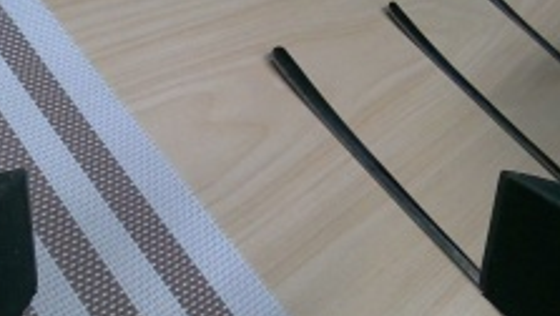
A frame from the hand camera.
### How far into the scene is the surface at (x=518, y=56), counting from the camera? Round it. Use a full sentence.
The camera sees the surface at (x=518, y=56) at a depth of 12 in.

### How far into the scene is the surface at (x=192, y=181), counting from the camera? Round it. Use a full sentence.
The camera sees the surface at (x=192, y=181) at a depth of 7 in.

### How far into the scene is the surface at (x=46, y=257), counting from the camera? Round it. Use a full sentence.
The camera sees the surface at (x=46, y=257) at a depth of 6 in.

